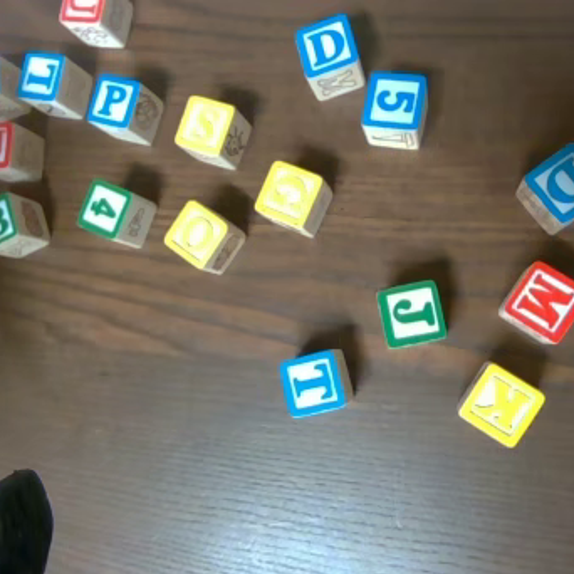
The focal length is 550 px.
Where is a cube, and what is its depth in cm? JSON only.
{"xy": [203, 237], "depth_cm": 30.4}
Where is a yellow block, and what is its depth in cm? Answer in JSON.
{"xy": [502, 403], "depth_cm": 26.0}
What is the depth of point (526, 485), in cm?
28.2
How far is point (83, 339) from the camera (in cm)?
35.2
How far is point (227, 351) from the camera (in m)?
0.328
